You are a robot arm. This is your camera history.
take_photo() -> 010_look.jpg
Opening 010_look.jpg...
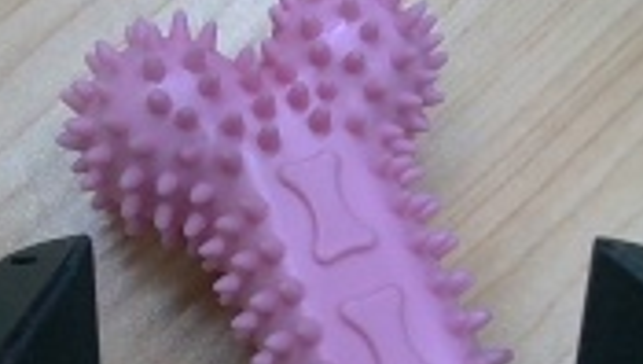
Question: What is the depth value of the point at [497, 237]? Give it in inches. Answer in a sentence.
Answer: In camera coordinates, the point at [497, 237] has a depth of 5.3 in.

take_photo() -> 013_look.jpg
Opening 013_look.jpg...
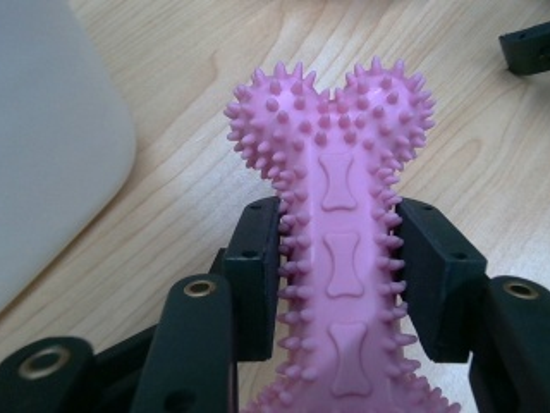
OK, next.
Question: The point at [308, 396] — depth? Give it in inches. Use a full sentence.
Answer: The distance from the camera to the point at [308, 396] comes out to 2.7 in.

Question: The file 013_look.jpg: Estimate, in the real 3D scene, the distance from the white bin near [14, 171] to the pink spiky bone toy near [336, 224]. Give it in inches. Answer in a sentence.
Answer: Taking depth into account, the white bin near [14, 171] and the pink spiky bone toy near [336, 224] are 3.6 in apart.

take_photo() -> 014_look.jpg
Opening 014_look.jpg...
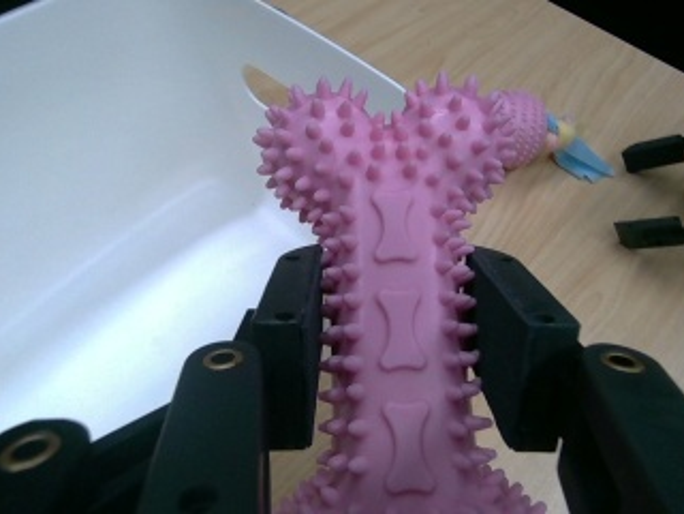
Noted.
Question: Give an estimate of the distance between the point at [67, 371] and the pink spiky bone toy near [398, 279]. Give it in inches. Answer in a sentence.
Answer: The straight-line distance between the point at [67, 371] and the pink spiky bone toy near [398, 279] is 9.9 in.

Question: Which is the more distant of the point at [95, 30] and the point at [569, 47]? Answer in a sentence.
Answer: When the point at [95, 30] and the point at [569, 47] are compared by camera distance, the farther is the point at [569, 47].

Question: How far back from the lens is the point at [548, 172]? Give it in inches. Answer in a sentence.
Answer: Seen from the camera, the point at [548, 172] lies at a depth of 14.4 in.

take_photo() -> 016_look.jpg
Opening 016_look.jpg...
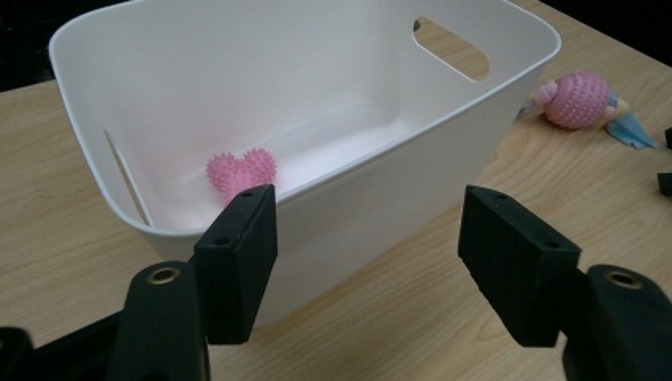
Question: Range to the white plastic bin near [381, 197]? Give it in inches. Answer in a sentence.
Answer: From the look of it, the white plastic bin near [381, 197] is 7.0 in from the camera.

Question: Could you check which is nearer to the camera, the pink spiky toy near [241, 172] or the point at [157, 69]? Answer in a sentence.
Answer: Depth-wise, of the pink spiky toy near [241, 172] and the point at [157, 69], the nearer is the point at [157, 69].

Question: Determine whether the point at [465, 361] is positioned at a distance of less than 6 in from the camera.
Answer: no

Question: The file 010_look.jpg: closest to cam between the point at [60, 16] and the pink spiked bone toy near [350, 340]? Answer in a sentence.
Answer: For the point at [60, 16] versus the pink spiked bone toy near [350, 340], closer to the camera is the pink spiked bone toy near [350, 340].

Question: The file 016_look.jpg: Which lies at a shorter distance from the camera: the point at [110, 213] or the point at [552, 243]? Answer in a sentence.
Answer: Between the point at [110, 213] and the point at [552, 243], the one more in the foreground is the point at [552, 243].

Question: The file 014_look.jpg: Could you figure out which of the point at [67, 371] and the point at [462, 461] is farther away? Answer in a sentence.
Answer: Between the point at [67, 371] and the point at [462, 461], the more distant from the lens is the point at [67, 371].

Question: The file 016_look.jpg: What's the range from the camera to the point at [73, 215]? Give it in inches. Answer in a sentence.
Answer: From the lens, the point at [73, 215] is about 11.2 in away.

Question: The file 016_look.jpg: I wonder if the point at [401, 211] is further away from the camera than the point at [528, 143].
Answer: no

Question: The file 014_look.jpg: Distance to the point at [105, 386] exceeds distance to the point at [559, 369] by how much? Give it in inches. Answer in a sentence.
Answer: The range offset of the point at [105, 386] beyond the point at [559, 369] is 7.3 in.

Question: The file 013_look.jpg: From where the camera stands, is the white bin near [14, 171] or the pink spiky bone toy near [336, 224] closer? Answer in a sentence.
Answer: Between the white bin near [14, 171] and the pink spiky bone toy near [336, 224], the one closer to the camera is the pink spiky bone toy.

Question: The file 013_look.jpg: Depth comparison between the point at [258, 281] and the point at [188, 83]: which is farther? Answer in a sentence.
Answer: Looking at the point at [258, 281] and the point at [188, 83], the one further back is the point at [188, 83].

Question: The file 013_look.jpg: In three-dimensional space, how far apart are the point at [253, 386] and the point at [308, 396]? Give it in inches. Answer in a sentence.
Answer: A string stretched from the point at [253, 386] to the point at [308, 396] would measure 2.6 in.

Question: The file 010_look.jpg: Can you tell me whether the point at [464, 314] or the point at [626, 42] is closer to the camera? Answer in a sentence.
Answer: Out of the point at [464, 314] and the point at [626, 42], closest to the camera is the point at [464, 314].

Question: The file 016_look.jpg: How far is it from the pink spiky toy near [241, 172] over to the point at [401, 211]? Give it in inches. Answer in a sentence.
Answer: The direct distance between the pink spiky toy near [241, 172] and the point at [401, 211] works out to 5.3 in.

